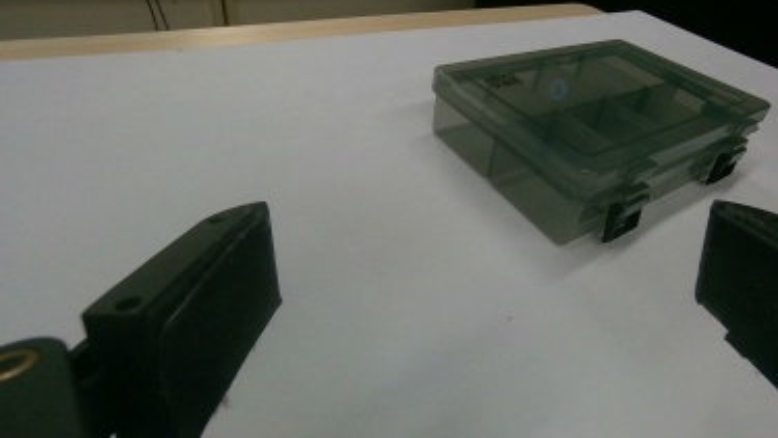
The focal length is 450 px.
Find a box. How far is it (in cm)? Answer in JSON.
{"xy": [532, 127], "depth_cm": 24.7}
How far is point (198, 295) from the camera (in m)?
0.065
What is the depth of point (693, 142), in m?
0.255
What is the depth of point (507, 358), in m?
0.185
